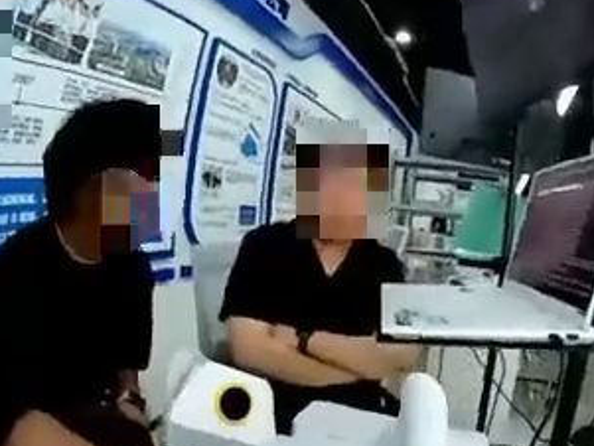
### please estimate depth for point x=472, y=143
Looks like 1.355 metres.

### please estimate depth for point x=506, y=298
Looks like 0.572 metres.

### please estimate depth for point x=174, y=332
Looks like 1.917 metres.

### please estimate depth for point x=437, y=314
Looks like 0.479 metres.

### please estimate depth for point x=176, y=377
Looks like 0.280 metres.

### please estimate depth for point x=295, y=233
Looks like 0.958 metres.

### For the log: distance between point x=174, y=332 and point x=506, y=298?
~1.679 metres

